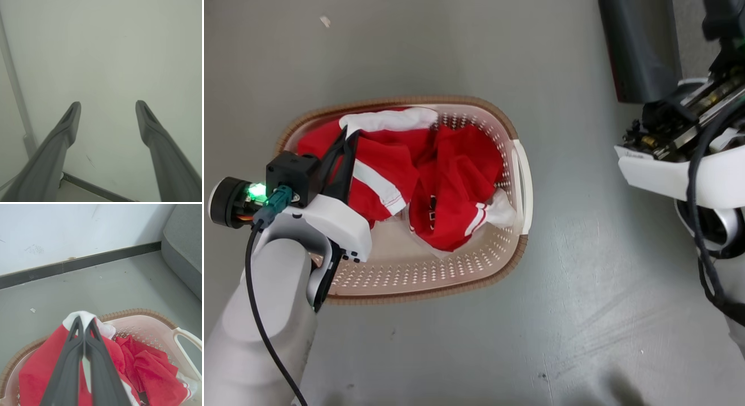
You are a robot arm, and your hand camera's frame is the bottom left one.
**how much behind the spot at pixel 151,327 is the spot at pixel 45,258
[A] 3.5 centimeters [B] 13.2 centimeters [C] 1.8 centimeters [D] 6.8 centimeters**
B

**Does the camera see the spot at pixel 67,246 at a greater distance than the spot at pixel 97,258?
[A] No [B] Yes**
A

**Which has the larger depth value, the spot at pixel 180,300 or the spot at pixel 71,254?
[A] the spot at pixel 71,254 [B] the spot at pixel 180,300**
B

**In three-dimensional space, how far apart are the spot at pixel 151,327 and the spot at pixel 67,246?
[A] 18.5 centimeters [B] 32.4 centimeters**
B

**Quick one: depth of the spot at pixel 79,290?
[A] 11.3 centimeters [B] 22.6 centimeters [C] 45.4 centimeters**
C

